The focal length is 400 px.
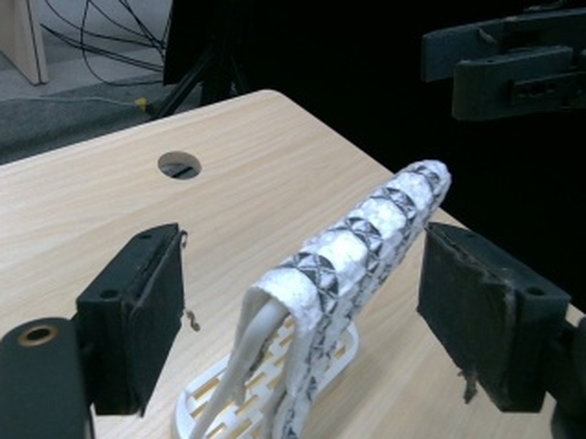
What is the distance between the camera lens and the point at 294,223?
44.2cm

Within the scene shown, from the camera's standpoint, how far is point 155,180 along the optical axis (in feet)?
1.384

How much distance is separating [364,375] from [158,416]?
16.9 centimetres

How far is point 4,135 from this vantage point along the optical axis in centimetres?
123.1

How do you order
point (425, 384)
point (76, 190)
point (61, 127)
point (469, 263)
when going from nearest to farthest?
point (469, 263) → point (425, 384) → point (76, 190) → point (61, 127)

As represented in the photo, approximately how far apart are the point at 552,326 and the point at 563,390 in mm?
11

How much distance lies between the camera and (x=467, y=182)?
96.5 cm

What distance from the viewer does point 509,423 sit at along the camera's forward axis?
1.163 feet

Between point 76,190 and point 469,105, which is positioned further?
point 76,190

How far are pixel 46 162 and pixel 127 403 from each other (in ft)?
1.333

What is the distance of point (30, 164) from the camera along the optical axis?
15.13 inches

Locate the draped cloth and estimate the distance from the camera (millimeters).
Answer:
(360,237), 159 millimeters

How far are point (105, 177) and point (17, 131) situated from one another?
3.756 ft

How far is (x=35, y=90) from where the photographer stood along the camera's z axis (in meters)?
1.426

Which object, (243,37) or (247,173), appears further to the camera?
(243,37)

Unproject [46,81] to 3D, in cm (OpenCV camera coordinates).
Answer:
(-94.4, -52.9, 146.3)

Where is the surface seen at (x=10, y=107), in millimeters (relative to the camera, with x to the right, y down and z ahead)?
(-988, -392, 1324)

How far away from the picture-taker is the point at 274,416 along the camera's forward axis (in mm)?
162
